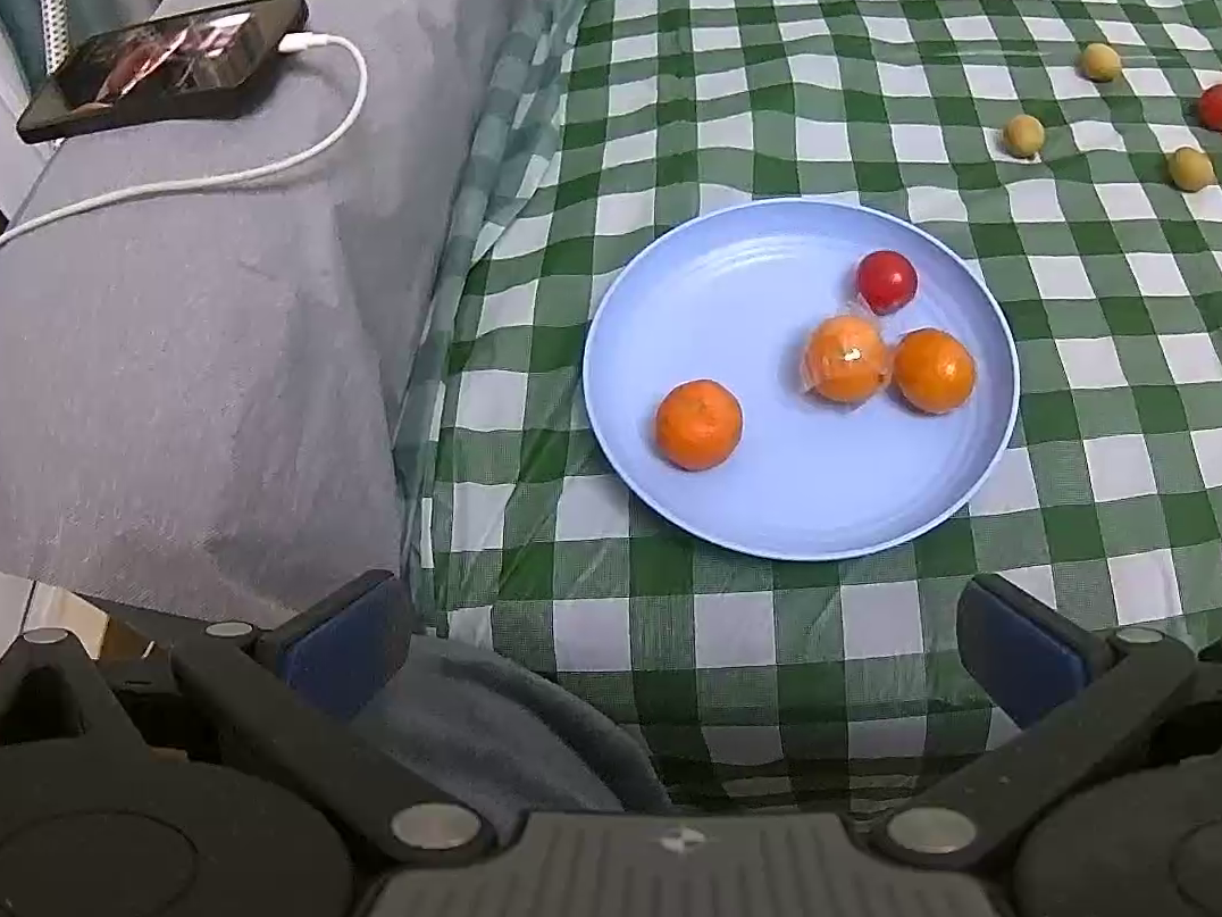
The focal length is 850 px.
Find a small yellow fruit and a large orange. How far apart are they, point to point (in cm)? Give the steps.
Small yellow fruit: at (1188, 168), depth ≈ 44.0 cm
Large orange: at (696, 419), depth ≈ 35.7 cm
Offset in the image plane ≈ 33.4 cm
Depth offset = 44.0 − 35.7 = 8.3 cm
Distance = √(offset in the image plane² + depth offset²) = √(33.4² + 8.3²) = 34.4 cm
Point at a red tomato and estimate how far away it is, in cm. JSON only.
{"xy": [885, 276], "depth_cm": 40.0}
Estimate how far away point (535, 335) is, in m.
0.411
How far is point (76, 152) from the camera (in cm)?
30.2
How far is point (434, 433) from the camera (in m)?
0.377
